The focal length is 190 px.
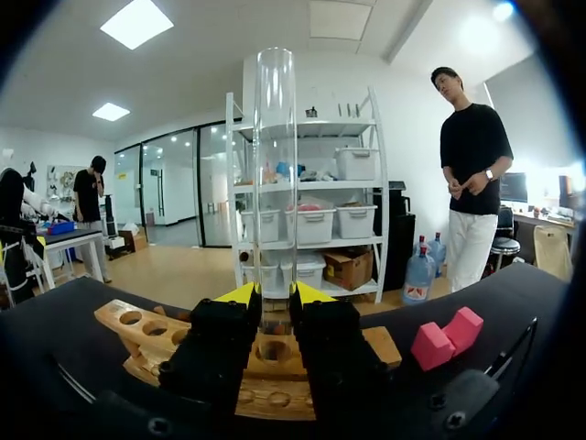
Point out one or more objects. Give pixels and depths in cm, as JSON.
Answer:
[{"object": "test tube", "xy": [275, 164], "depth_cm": 9.3}, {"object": "wooden rack", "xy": [137, 330], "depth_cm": 9.4}]

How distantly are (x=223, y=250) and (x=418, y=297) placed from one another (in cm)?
290.7

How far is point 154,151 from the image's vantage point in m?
3.505

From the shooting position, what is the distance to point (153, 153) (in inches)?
138.22

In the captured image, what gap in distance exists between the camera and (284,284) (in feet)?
0.308

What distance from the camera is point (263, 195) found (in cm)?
9.3

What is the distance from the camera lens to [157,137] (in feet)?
11.021

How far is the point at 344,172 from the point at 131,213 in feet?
14.813

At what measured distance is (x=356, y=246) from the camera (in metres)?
1.547

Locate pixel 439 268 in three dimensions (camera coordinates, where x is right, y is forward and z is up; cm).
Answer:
(168.8, 148.2, -58.2)

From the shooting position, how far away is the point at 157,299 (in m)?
1.537

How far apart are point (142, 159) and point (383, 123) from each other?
4571 mm

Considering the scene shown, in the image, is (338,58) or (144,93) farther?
(144,93)

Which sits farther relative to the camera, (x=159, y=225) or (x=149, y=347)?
(x=159, y=225)

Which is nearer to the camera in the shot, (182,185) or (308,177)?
(308,177)

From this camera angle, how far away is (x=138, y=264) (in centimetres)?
236.0

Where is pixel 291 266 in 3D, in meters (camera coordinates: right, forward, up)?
(0.005, 0.094, -0.026)

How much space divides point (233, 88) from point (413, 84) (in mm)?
2646
